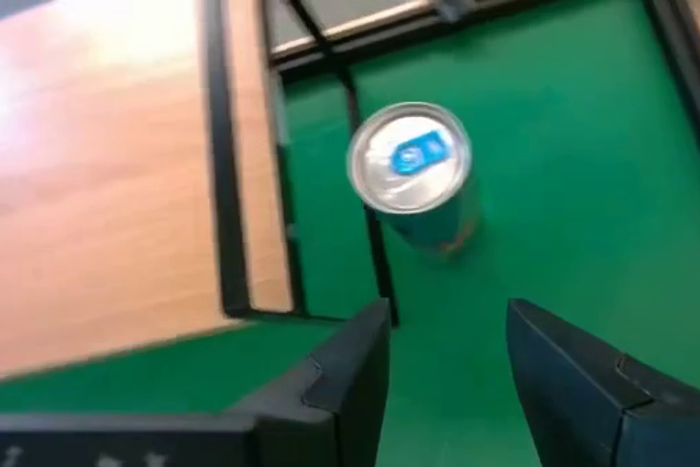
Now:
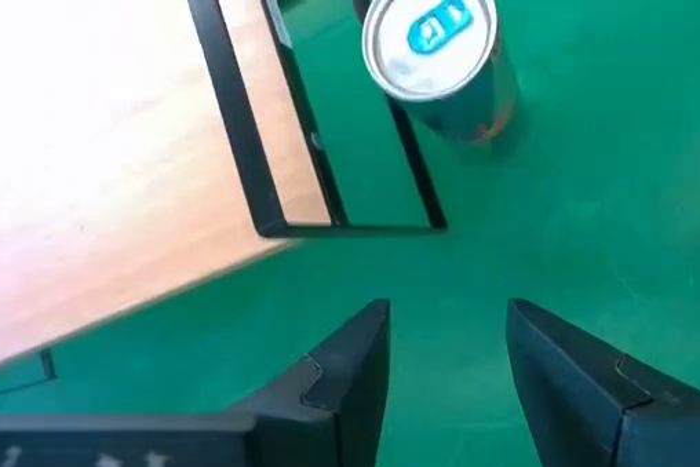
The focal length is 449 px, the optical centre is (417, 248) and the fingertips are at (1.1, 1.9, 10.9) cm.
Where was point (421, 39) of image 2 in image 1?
[401, 163]
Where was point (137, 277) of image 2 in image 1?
[84, 330]
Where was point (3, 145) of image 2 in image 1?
out of view
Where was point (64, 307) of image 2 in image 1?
[1, 348]
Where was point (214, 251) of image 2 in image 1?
[168, 318]
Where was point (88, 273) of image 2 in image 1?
[31, 319]
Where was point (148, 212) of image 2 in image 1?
[106, 270]
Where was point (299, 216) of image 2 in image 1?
[262, 299]
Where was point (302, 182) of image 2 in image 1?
[271, 267]
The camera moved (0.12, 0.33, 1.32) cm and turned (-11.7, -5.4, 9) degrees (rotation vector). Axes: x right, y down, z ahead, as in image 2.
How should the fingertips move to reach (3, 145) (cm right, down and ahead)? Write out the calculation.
Match in image 1: out of view, so can't triangulate
Depth ~ 21.8 cm
Right of the camera ~ -20.4 cm
Down from the camera ~ -5.1 cm
Offset = (right, down, depth) - fingertips = (-20.4, -5.1, 21.8) - (1.1, 1.9, 10.9) = (-21.5, -7.0, 10.9) cm
Would closing now pinch that exact spot? no
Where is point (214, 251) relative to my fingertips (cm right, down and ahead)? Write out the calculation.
Match in image 1: (168, 318)
Lens distortion: small
With the camera's turn undone = (168, 318) rotated by (11.7, 5.4, -9) degrees = (231, 257)
Disparity in x = 231 - 214 = 17 px
Pixels from centre = 231 - 417 = -186 px
Depth = (focal length * move right - pixels from centre * move ahead) / disparity = (449 * 0.12 - (-186) * 1.32) / 17 = (53.88 - (-245.52)) / 17 = 299.4 / 17 = 17.6 cm
Right of the camera = (x - centre x) * depth / focal length = (214 - 417) * 17.6 / 449 = -8.0 cm
Down from the camera = (y - centre y) * depth / focal length = (251 - 248) * 17.6 / 449 = 0.1 cm
Offset = (right, down, depth) - fingertips = (-8.0, 0.1, 17.6) - (1.1, 1.9, 10.9) = (-9.1, -1.8, 6.7) cm
Would closing now pinch that exact spot? no
